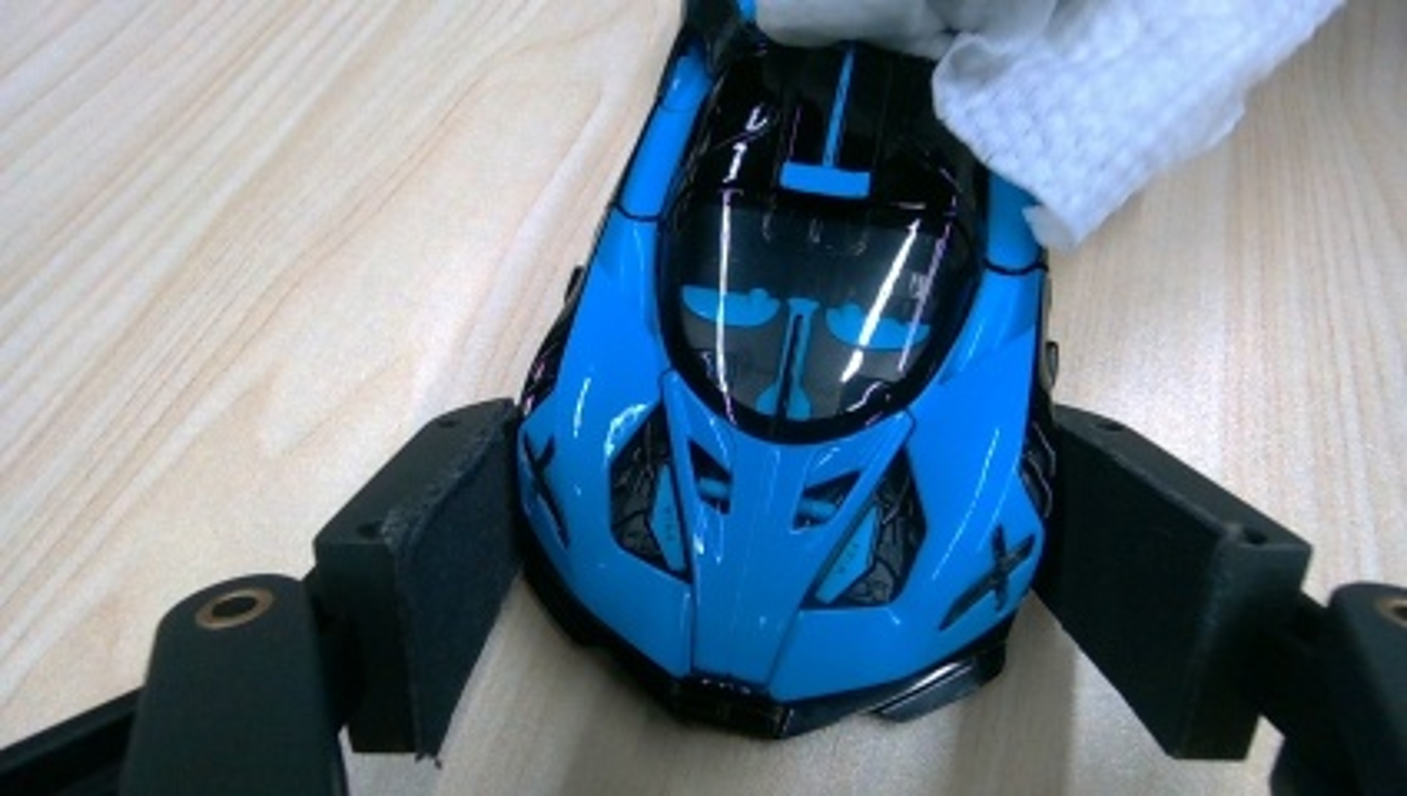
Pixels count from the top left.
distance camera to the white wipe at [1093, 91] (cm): 9.3
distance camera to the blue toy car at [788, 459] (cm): 8.8
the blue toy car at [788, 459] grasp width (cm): 5.9
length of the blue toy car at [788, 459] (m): 0.086
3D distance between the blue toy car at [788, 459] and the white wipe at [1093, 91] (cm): 6.2
